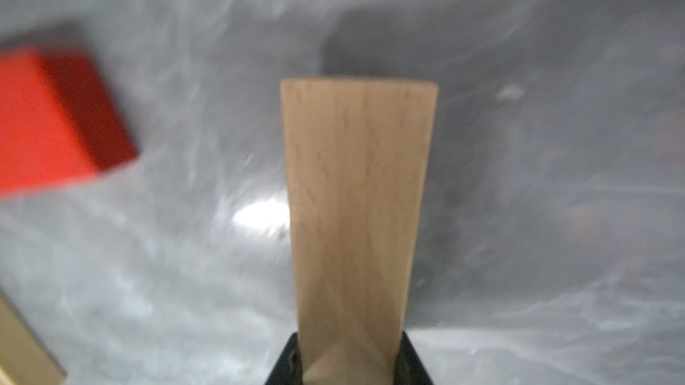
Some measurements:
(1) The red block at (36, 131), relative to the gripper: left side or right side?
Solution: I'd say left.
